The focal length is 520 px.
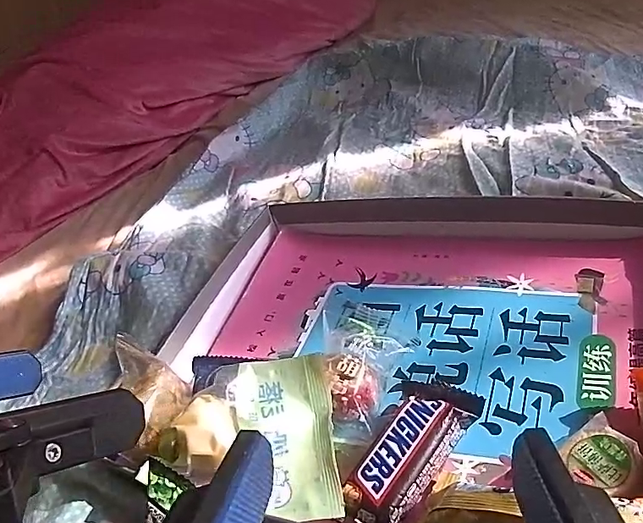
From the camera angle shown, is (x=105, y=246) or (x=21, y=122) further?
(x=21, y=122)

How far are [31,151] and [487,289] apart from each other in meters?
0.582

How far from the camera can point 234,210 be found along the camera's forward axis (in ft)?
1.481

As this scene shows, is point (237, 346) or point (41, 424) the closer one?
point (41, 424)

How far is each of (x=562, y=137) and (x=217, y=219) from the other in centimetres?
32.0

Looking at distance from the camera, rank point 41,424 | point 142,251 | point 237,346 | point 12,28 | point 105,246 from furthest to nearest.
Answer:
point 12,28 > point 105,246 > point 142,251 > point 237,346 > point 41,424

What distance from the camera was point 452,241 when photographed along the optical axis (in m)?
0.338

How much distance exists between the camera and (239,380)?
23.0 centimetres

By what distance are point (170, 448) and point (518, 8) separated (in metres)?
0.997

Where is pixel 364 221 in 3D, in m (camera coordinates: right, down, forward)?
(0.030, -0.028, 0.365)

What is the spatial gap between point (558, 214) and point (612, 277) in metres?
0.055

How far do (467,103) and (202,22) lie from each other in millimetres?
458

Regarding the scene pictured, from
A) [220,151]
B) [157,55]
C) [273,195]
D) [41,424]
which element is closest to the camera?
[41,424]

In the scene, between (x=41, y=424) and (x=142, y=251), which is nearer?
(x=41, y=424)

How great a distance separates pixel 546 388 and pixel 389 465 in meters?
0.088

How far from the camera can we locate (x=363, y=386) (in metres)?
0.235

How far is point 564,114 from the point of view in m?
0.471

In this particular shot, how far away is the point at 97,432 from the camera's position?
13.2cm

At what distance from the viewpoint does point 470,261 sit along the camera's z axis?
31.6 centimetres

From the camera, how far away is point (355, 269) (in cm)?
34.4

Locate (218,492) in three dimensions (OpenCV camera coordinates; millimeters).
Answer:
(-21, 44, 92)

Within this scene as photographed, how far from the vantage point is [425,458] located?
20.4cm

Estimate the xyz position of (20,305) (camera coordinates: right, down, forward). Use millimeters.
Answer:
(-301, 37, 454)
